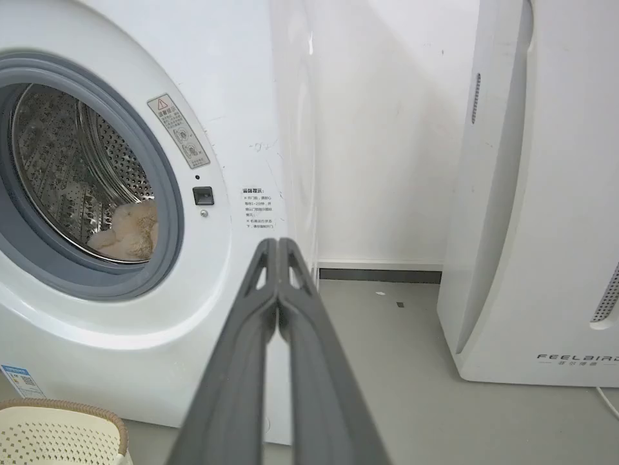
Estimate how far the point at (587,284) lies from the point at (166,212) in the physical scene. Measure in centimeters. The distance is about 62.4 centimeters.
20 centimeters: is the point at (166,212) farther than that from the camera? yes
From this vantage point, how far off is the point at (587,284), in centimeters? It's roughly 51.8 centimeters from the lens.
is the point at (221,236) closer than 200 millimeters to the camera no
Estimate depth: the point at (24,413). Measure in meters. I'd say 0.463 meters.
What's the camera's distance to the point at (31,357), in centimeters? Roughly 51.4 centimeters from the viewpoint.
